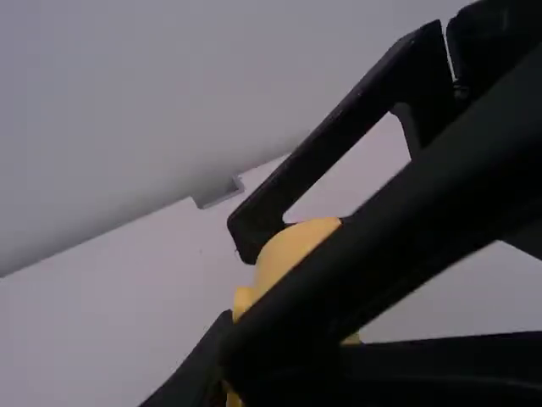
the surface at (213, 29) range from camera (m)	0.333
the surface at (28, 75) depth estimate (m)	0.279
more distant of the surface at (84, 96) / the surface at (398, 68)	surface at (84, 96)
the surface at (267, 125) depth (from camera) (m)	0.453
the surface at (47, 108) vs the surface at (204, 153) farther	surface at (204, 153)
